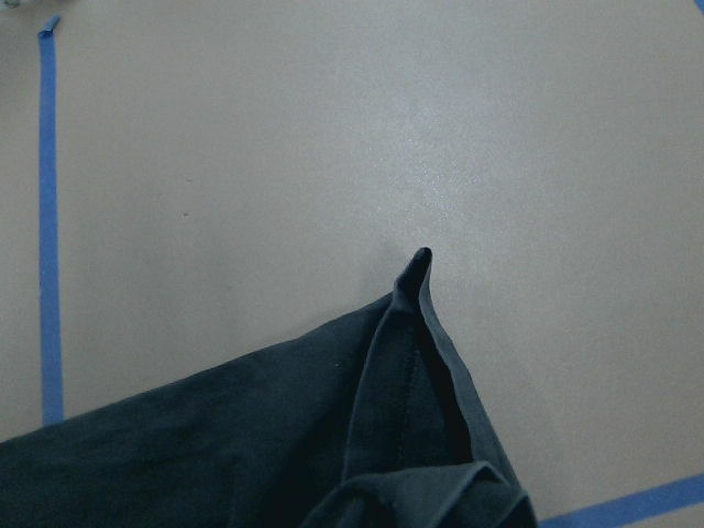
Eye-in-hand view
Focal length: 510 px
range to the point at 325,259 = 25.8 cm
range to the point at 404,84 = 29.8 cm
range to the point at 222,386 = 23.1 cm
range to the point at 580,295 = 24.2 cm
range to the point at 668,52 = 29.6 cm
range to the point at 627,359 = 22.9 cm
